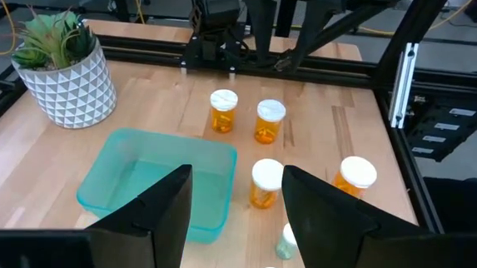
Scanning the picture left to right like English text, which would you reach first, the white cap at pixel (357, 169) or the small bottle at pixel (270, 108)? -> the small bottle
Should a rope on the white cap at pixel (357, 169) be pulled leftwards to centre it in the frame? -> yes
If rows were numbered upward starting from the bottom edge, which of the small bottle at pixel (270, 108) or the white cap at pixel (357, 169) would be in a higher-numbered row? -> the small bottle
